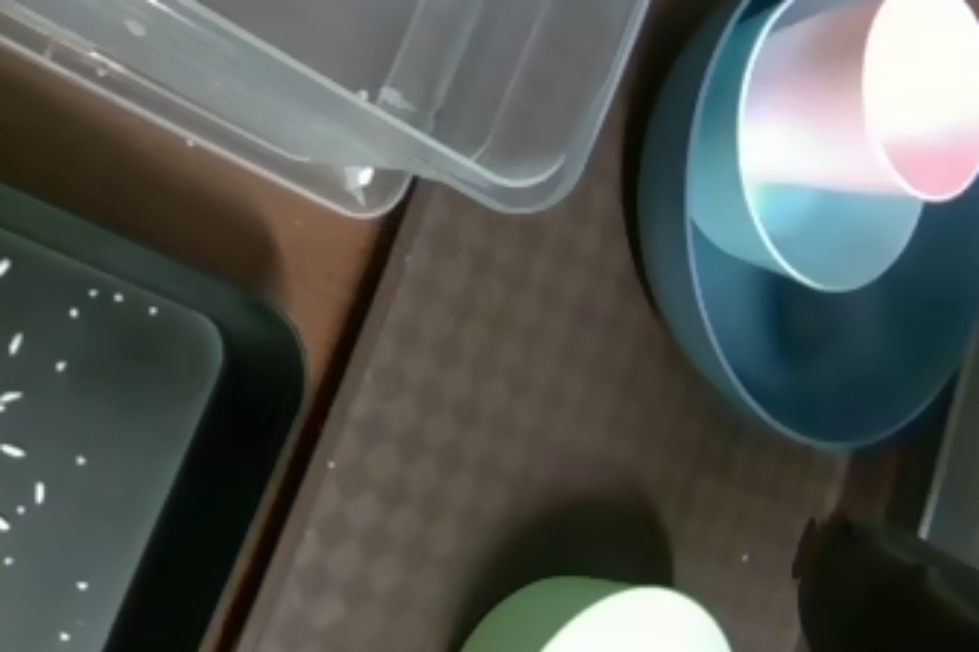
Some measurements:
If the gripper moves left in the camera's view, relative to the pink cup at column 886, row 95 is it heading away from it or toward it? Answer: Away from it.
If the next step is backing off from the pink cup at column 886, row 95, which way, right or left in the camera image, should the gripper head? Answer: Left.
